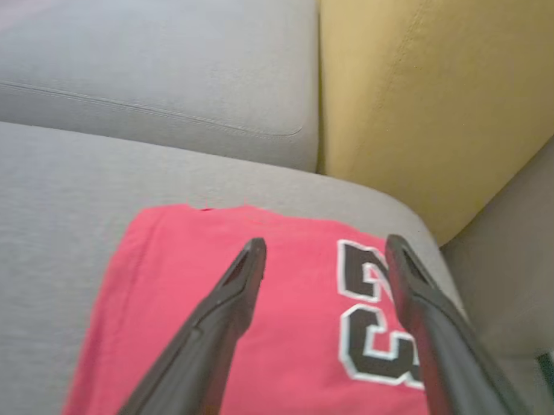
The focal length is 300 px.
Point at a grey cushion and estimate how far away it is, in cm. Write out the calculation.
Position in the image: (167, 63)
Edge pixels: (11, 28), (317, 78)
Size in pixels = sqrt((317 - 11)**2 + (78 - 28)**2) = 310 px
Actual size ~ 53.4 cm
Distance = focal length * actual size / size in pixels = 300 * 53.4 / 310 = 51.7 cm
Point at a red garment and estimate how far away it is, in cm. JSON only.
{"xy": [322, 362], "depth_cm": 14.9}
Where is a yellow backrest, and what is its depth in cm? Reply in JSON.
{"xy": [464, 61], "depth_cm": 34.3}
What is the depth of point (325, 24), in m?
0.892
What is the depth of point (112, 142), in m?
0.322
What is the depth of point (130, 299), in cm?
16.4
